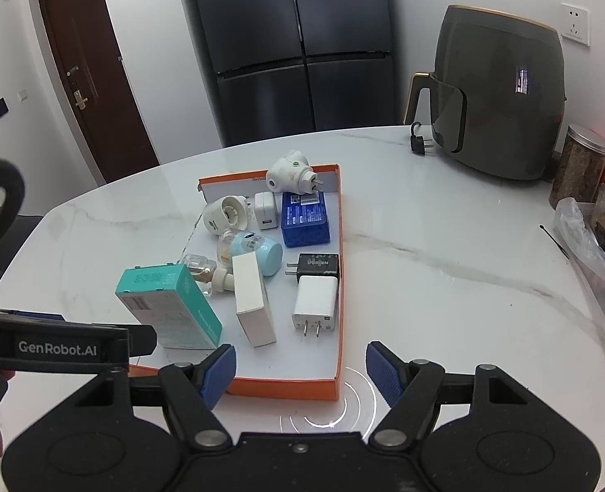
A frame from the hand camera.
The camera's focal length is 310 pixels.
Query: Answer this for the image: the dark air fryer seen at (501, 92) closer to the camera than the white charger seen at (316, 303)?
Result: no
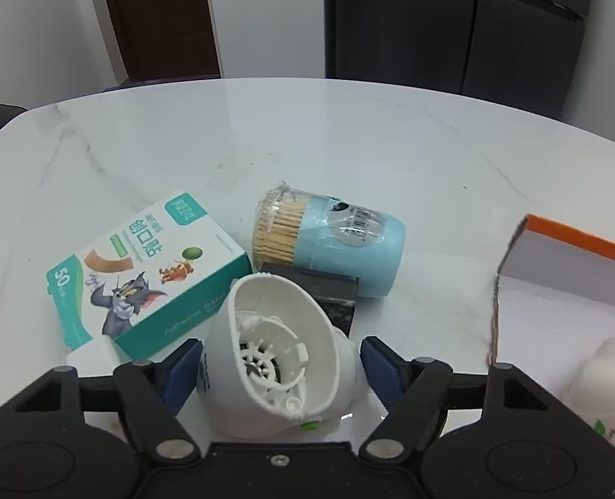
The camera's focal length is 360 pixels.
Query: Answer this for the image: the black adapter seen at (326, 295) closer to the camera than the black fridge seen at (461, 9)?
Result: yes
